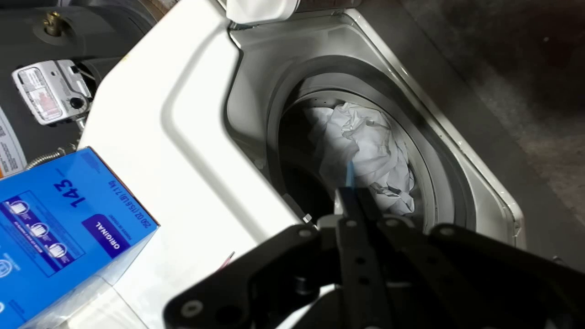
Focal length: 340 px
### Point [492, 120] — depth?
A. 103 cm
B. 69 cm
A. 103 cm

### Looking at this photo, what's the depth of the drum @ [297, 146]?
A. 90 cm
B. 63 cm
A. 90 cm

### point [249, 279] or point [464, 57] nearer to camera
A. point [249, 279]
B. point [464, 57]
A. point [249, 279]

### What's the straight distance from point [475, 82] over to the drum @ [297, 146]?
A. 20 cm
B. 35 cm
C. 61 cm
C. 61 cm

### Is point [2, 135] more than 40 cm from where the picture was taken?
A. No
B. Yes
B. Yes

